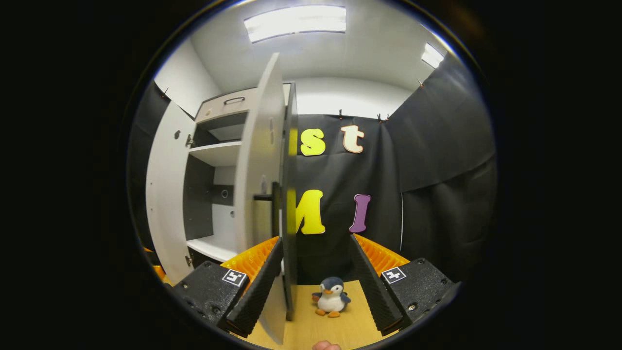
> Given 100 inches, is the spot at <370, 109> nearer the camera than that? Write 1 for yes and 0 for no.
1
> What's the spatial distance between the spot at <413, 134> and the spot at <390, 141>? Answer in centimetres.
24 centimetres
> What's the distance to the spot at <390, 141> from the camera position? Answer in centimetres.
100 centimetres
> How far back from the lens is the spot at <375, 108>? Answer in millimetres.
1128 millimetres
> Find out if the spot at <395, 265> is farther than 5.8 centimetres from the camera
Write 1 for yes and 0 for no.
1
